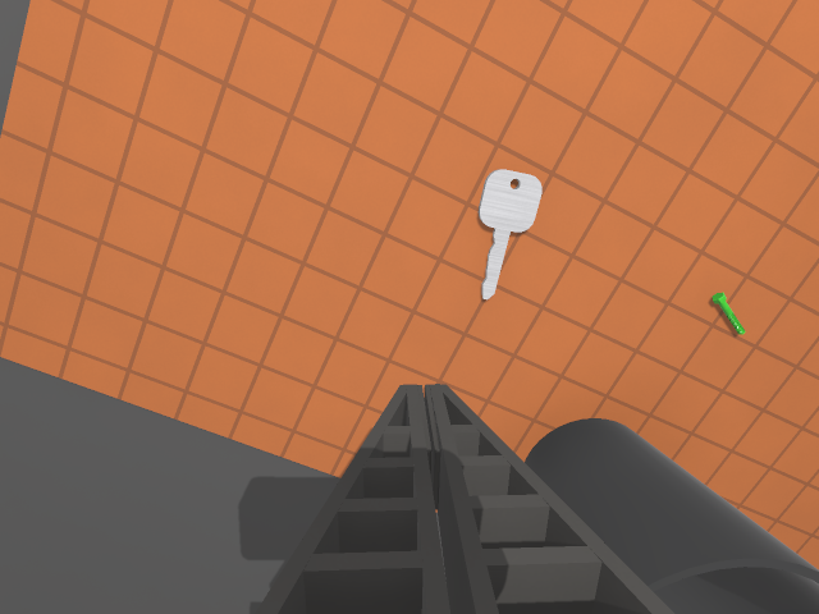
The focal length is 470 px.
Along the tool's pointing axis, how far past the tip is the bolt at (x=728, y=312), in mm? It's 70 mm.
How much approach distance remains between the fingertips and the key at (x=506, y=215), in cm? The key at (x=506, y=215) is 7.1 cm ahead.
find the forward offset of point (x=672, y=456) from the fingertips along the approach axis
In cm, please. Looks like 7.1 cm.
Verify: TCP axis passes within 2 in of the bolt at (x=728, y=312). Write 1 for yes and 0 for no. 0
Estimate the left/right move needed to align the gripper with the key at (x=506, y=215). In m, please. It comes to 0.038 m to the right.
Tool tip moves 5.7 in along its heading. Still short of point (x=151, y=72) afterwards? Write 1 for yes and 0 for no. 0
